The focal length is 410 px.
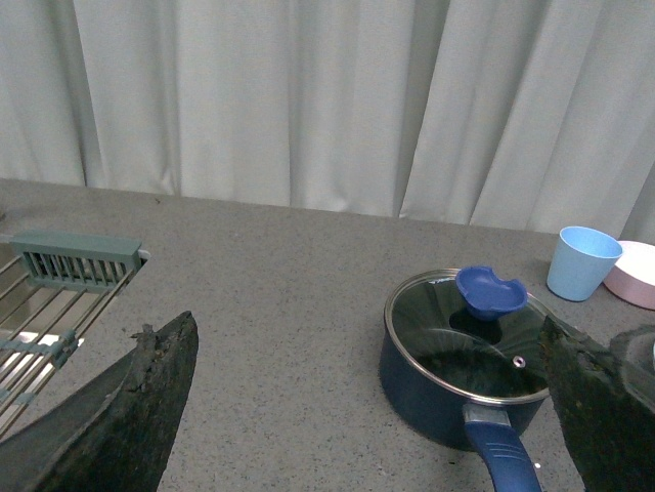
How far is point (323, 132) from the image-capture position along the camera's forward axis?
0.664 m

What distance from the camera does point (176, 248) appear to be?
0.612 meters

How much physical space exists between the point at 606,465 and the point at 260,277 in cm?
50.7

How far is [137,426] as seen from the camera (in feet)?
0.240

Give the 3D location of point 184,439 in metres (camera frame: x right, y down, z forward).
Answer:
(-0.126, 0.165, 0.359)

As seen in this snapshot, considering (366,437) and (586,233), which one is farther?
(586,233)

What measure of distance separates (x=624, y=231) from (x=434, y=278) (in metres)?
0.512

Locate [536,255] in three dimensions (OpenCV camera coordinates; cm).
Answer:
(33.9, 0.4, 65.6)

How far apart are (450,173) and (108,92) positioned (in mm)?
568

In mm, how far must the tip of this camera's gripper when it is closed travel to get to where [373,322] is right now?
408

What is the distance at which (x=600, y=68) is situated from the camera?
57.7cm

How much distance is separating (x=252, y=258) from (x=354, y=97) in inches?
11.31

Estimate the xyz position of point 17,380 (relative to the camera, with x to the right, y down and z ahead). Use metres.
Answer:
(-0.352, 0.145, 0.461)

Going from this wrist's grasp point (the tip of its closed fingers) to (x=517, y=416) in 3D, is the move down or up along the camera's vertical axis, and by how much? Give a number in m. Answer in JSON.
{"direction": "down", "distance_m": 0.113}

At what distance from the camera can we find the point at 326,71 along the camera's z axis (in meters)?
0.610

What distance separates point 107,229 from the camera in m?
0.651

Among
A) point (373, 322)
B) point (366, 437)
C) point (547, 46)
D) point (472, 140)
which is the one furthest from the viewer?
point (472, 140)

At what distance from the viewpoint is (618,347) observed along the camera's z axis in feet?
1.628

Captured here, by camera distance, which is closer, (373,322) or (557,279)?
(373,322)

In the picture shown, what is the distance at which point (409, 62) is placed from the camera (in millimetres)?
592

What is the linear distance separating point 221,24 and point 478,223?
523 millimetres

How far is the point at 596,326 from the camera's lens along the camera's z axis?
52.8cm

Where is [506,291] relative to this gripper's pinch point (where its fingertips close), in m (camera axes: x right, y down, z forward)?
(0.148, 0.016, 0.259)

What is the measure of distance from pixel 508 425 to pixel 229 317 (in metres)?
0.321

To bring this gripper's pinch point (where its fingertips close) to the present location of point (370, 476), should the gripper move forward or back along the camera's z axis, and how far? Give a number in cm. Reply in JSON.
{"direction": "forward", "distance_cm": 24.0}

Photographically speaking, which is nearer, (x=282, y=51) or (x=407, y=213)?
(x=282, y=51)

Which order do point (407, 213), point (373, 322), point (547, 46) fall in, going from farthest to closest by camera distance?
point (407, 213)
point (547, 46)
point (373, 322)
